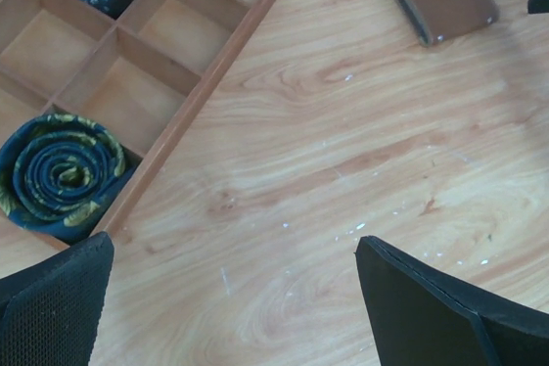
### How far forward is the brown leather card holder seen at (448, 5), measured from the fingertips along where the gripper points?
Close to 36.7 centimetres.

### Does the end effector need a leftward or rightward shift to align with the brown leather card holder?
Right, as far as I can tell.

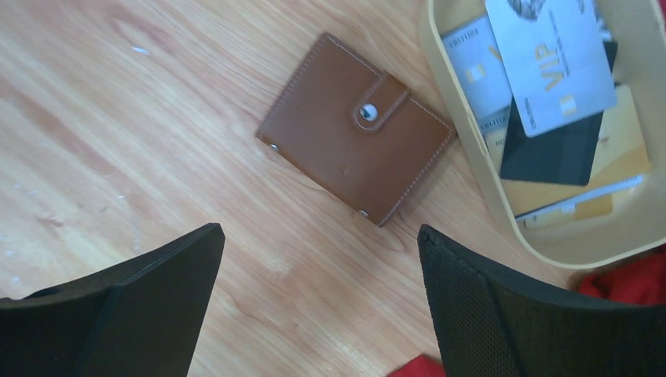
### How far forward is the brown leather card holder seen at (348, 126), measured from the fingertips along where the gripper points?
Close to 8.4 centimetres.

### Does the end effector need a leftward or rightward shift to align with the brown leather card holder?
Right, as far as I can tell.

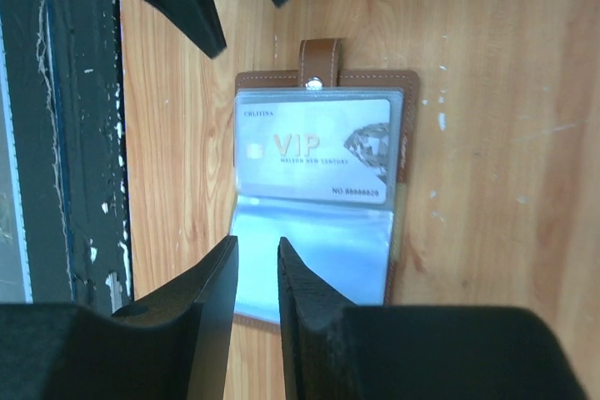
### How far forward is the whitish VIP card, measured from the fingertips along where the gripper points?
Close to 6.9 centimetres.

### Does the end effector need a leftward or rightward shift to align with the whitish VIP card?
Right, as far as I can tell.

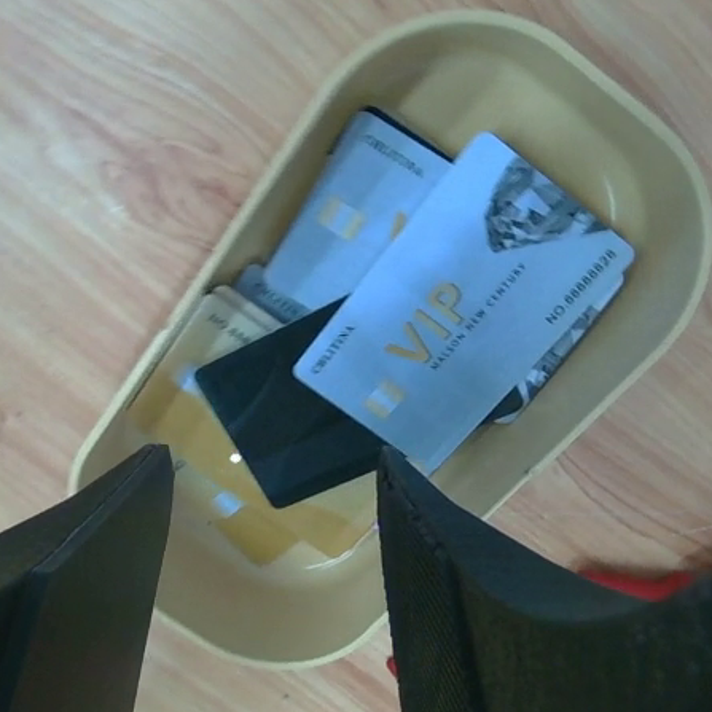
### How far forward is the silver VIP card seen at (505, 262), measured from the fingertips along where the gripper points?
Close to 6.1 centimetres.

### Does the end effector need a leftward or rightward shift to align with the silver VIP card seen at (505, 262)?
Right, as far as I can tell.

